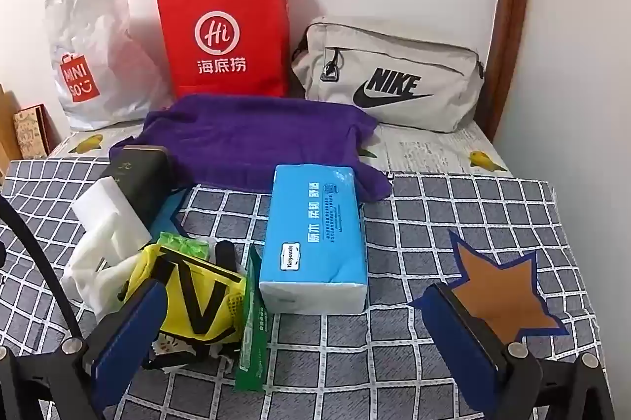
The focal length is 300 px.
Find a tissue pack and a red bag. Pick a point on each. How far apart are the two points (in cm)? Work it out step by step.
Tissue pack: at (313, 269), depth ≈ 23.7 cm
Red bag: at (223, 19), depth ≈ 45.9 cm
Offset in the image plane ≈ 39.4 cm
Depth offset = 45.9 - 23.7 = 22.2 cm
Straight-line distance = √(offset in the image plane² + depth offset²) = √(39.4² + 22.2²) = 45.2 cm
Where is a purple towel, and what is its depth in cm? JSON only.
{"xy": [231, 142], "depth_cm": 47.4}
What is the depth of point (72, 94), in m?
0.467
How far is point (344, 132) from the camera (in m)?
0.464
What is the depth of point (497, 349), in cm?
6.2
